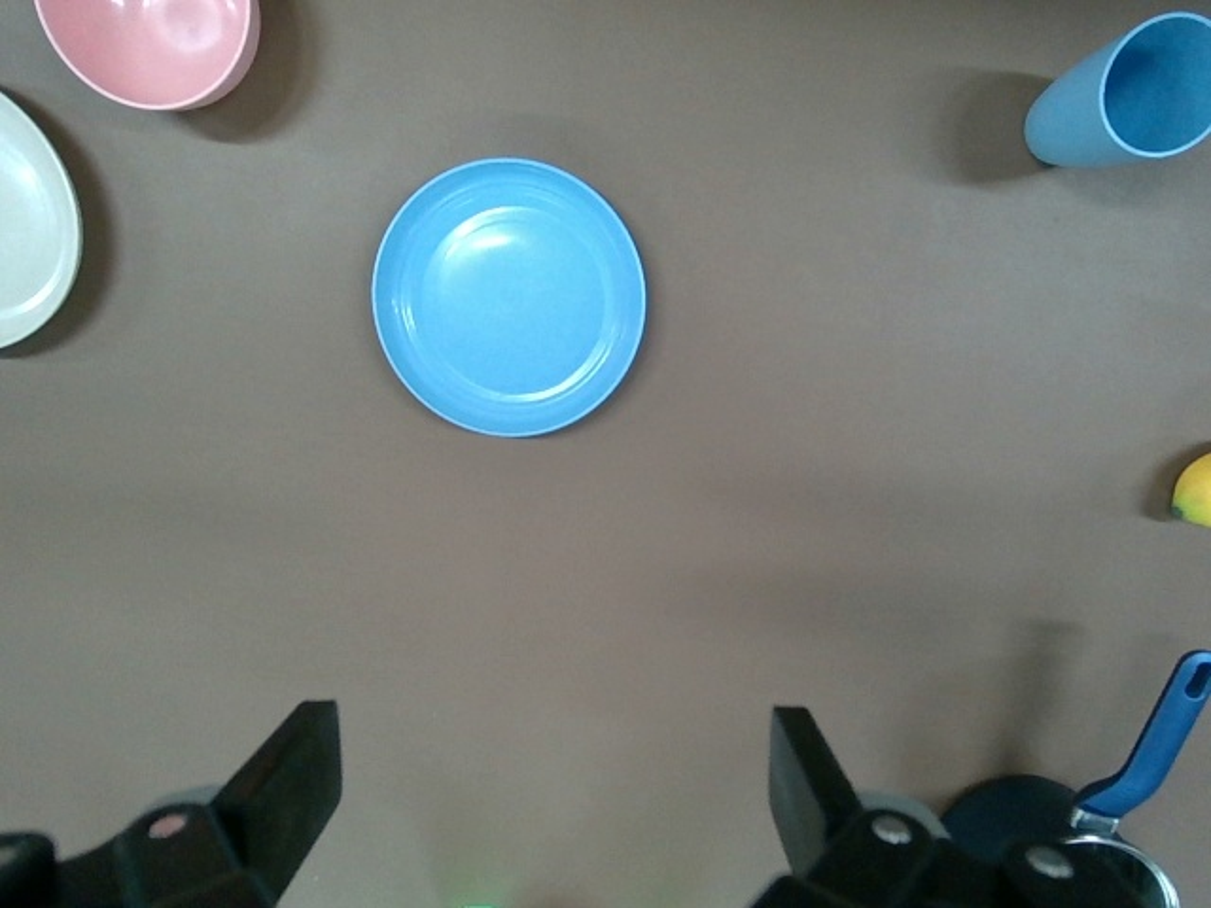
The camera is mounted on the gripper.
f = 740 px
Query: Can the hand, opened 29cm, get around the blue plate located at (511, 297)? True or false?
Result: True.
